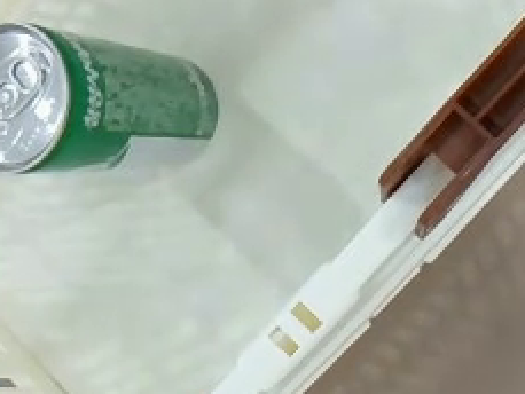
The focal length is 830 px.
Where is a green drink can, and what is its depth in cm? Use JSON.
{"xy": [40, 99], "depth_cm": 26.5}
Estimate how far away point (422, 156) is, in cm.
15.4
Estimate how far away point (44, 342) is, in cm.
43.2
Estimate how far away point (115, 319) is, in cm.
41.5
